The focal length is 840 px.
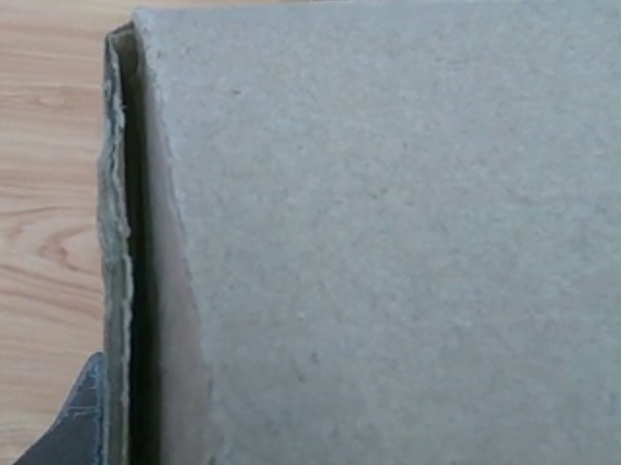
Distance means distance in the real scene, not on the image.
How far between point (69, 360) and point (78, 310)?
0.019 meters

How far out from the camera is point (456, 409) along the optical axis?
8.5 centimetres

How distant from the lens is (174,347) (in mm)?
92

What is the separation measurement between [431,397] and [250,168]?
3.4cm

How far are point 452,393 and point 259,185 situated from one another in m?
0.032

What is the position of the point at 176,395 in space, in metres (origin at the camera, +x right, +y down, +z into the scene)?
(-0.015, 0.018, 0.089)

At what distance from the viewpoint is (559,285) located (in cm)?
9.8

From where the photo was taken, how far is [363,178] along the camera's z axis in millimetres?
103

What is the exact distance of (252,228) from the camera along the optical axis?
0.095 metres

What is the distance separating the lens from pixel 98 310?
10.37 inches

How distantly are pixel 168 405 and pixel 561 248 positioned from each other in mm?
47

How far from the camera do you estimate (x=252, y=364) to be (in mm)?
84

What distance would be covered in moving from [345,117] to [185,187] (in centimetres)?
2.4

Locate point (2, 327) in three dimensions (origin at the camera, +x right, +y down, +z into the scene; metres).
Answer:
(-0.097, 0.030, 0.252)

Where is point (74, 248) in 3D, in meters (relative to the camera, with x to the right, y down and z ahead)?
(-0.080, 0.005, 0.276)

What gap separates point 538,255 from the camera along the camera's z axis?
0.099 metres

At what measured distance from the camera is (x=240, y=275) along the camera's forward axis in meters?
0.091
